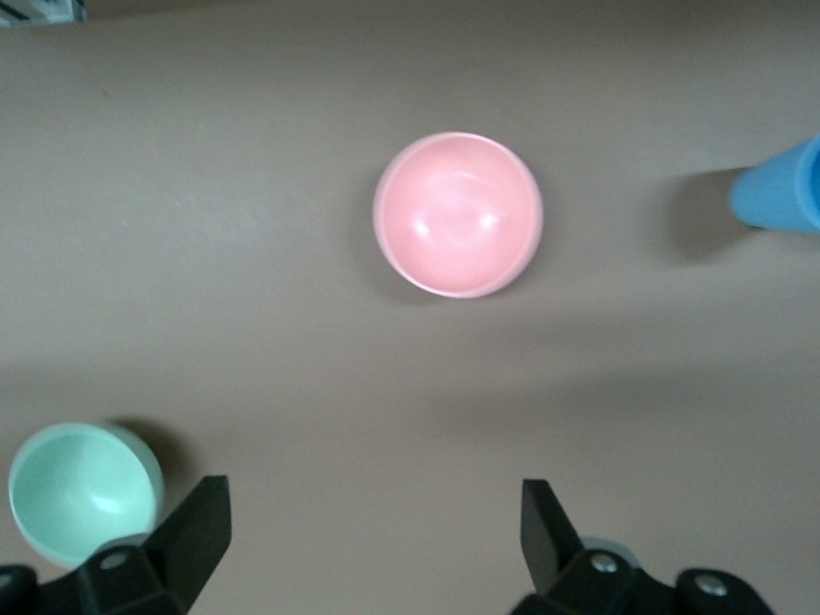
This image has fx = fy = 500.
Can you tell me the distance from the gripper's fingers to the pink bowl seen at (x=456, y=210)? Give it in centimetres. It measures 32.9cm.
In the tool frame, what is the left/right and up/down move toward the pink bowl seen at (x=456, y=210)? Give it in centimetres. It's 5.3cm right and 11.5cm up in the gripper's frame.
